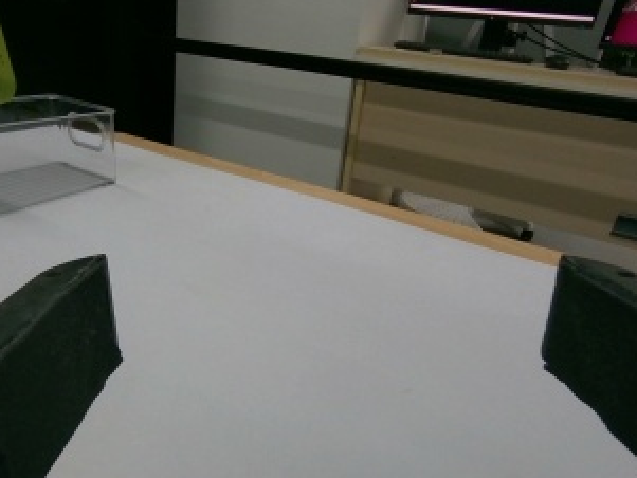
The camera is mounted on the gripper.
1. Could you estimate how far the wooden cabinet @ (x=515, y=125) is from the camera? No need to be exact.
About 52 inches.
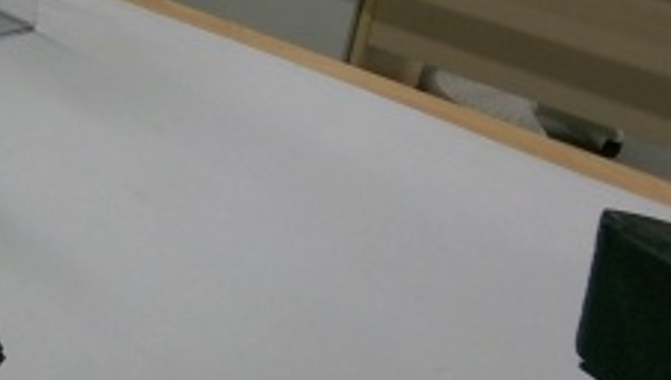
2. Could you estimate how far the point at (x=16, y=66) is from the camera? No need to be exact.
About 15 inches.
